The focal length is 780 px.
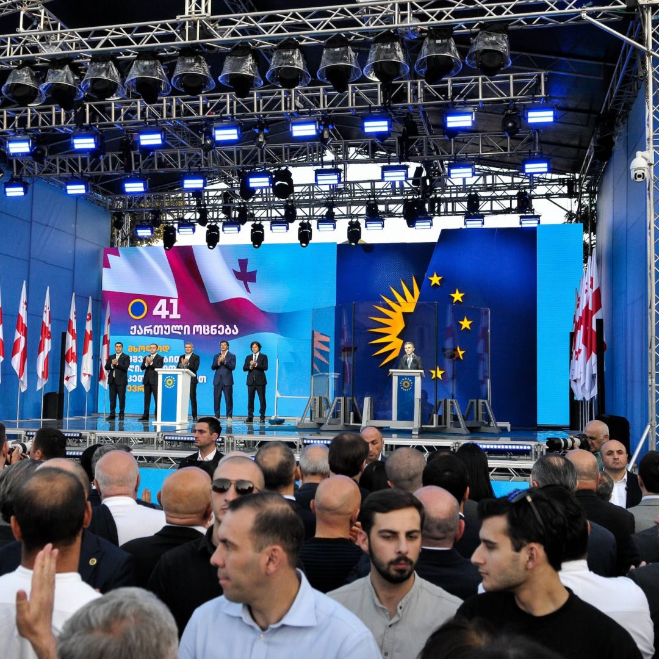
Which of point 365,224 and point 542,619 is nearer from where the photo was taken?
point 542,619

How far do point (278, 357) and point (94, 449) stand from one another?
1308cm

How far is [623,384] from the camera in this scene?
535 inches

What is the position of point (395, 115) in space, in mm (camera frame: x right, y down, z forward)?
(1187, -3835, 13977)

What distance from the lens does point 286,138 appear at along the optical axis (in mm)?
18141

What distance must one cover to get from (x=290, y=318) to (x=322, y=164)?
458cm

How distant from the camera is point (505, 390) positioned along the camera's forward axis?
17891 mm

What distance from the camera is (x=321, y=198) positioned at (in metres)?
19.0

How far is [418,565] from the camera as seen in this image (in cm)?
266

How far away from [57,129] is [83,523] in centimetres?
1312

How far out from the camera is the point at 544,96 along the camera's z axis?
1220 cm

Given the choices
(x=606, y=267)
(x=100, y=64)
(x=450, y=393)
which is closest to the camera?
(x=100, y=64)

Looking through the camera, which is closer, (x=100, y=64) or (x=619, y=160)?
(x=100, y=64)

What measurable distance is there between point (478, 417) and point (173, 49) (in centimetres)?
738

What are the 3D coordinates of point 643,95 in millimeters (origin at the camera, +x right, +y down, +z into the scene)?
(4488, -3345, 11141)

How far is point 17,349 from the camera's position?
1488cm

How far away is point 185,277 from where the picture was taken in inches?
784

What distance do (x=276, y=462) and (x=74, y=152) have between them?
1480 cm

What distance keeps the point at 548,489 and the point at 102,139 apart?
1277cm

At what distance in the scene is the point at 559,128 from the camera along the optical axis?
15594 mm

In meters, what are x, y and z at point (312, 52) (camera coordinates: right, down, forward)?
(-0.31, -4.93, 13.88)

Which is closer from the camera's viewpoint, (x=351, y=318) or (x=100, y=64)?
(x=100, y=64)

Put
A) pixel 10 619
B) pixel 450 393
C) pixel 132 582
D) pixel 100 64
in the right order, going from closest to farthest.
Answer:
pixel 10 619 < pixel 132 582 < pixel 100 64 < pixel 450 393
